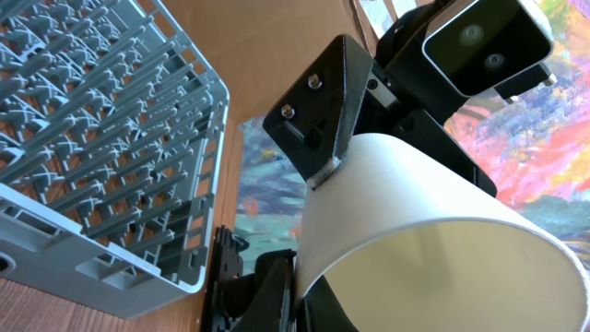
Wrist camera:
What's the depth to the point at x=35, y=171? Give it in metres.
0.320 metres
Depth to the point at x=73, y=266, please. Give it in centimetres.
28.3 centimetres
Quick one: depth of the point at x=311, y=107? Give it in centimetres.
14.2 centimetres
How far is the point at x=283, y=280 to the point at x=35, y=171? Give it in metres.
0.371 metres
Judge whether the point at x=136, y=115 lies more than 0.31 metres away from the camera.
yes
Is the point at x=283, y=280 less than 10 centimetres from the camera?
yes
